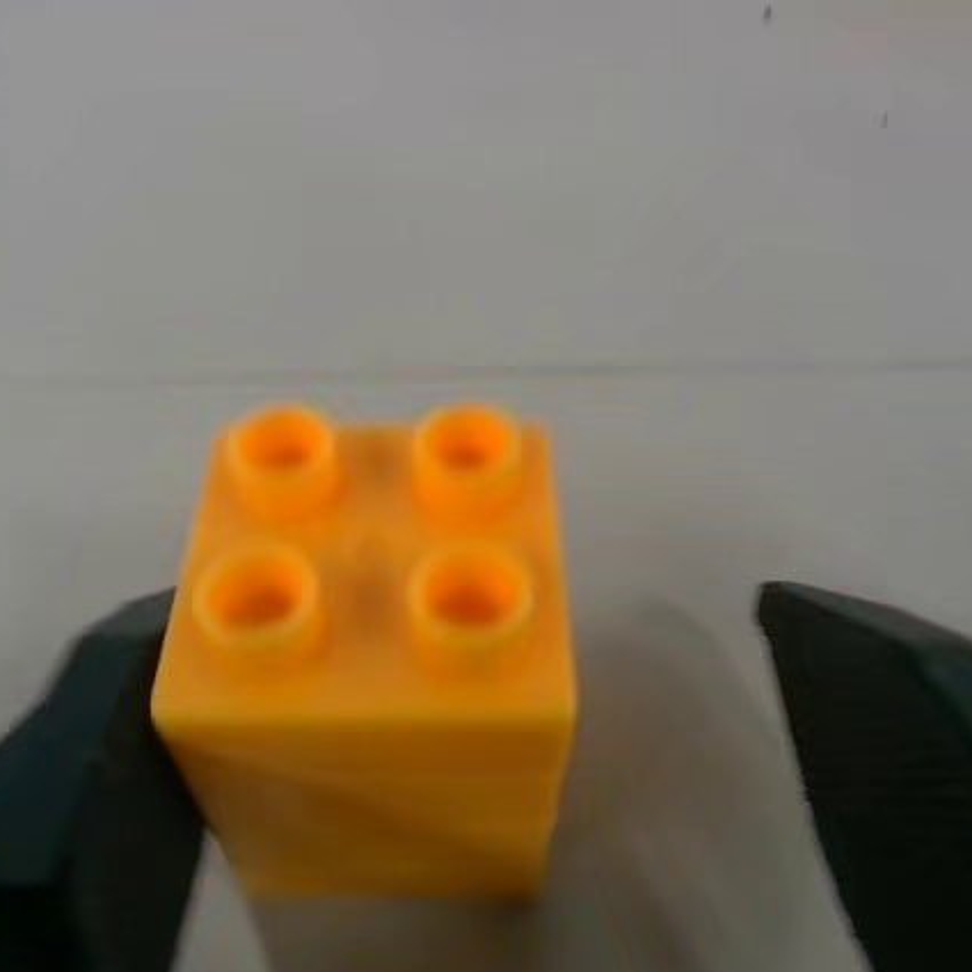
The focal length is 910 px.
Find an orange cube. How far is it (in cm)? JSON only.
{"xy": [364, 687], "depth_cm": 6.7}
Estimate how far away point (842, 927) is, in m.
0.087
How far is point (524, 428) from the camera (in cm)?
8.4
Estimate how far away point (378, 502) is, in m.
0.079
